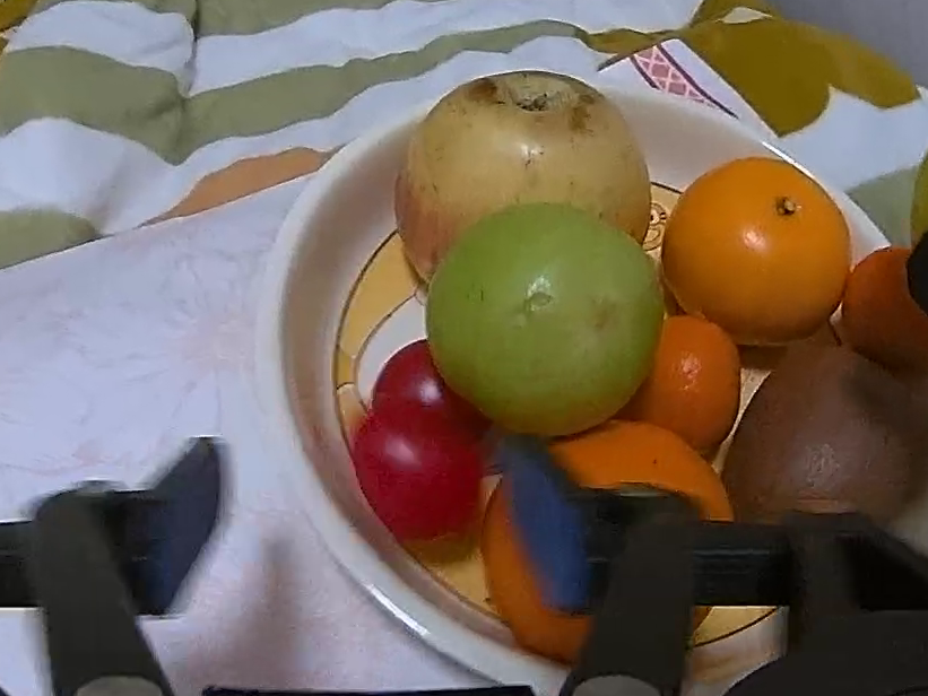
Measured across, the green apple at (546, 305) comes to 51 millimeters.
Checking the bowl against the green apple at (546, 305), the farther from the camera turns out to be the bowl.
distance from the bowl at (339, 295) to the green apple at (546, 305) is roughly 87 millimeters
